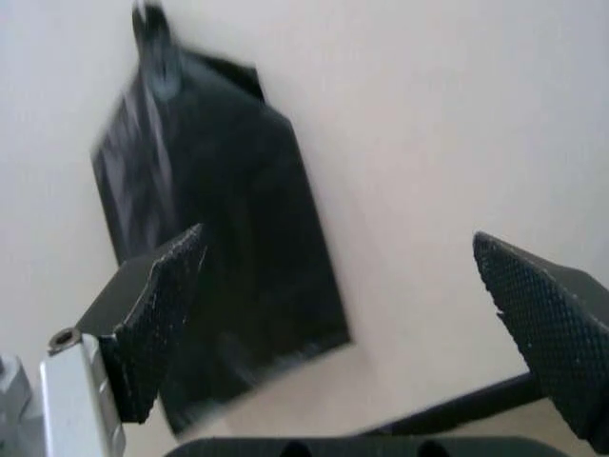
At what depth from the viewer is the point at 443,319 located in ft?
1.977

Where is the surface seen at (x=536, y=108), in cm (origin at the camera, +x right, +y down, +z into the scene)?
(39.2, -15.2, 51.8)

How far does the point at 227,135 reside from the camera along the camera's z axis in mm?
491

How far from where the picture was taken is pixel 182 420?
0.515 meters

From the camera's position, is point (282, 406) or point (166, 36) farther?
point (282, 406)

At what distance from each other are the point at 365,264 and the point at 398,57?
0.275 meters

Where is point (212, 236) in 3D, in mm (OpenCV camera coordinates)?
(-145, 9, 499)

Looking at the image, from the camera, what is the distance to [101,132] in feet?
1.798

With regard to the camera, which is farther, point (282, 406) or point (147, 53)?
point (282, 406)

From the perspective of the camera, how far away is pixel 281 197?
505mm

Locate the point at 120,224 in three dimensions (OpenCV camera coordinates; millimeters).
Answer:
(-303, -6, 511)

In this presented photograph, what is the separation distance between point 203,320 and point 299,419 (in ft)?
0.951

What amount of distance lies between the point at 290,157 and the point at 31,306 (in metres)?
0.583

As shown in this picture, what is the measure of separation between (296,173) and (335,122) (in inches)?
4.02

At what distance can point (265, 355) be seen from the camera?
0.522 metres

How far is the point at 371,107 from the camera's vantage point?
52.8 cm

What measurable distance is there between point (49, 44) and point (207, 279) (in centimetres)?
40.5

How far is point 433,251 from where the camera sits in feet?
1.889

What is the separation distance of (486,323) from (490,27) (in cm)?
39.9

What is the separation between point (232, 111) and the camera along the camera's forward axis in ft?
1.608
